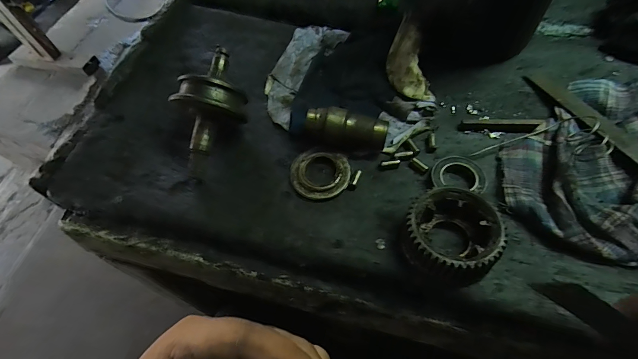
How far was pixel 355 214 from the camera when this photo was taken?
26.7 centimetres

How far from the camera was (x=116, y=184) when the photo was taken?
11.39 inches

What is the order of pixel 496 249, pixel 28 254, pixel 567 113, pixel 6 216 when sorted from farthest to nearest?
1. pixel 6 216
2. pixel 28 254
3. pixel 567 113
4. pixel 496 249

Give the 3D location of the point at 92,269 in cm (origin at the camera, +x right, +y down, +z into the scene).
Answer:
(-80.3, 31.9, 120.1)

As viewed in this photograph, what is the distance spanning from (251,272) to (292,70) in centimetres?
20.0

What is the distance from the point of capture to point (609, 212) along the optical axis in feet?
0.76

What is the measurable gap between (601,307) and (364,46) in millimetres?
273

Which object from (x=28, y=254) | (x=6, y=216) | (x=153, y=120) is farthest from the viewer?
(x=6, y=216)

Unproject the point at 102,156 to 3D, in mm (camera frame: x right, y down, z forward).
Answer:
(-196, -21, 306)

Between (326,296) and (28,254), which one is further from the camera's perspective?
(28,254)

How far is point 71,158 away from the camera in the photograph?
0.30 meters

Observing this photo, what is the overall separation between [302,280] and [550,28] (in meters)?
0.35

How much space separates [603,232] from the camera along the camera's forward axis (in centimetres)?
22.8

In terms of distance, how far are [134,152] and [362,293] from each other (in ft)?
0.77

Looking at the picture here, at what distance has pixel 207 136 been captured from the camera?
0.952ft

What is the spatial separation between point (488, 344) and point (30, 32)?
248.8 centimetres

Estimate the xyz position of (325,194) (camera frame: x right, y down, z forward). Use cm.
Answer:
(0.5, 1.3, 27.6)

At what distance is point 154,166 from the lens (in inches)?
11.94

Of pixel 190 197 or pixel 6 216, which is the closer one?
pixel 190 197

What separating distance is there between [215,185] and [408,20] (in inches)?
8.95

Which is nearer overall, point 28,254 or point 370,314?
point 370,314

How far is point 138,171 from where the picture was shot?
29.9 cm

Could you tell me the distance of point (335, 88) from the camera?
0.32 meters
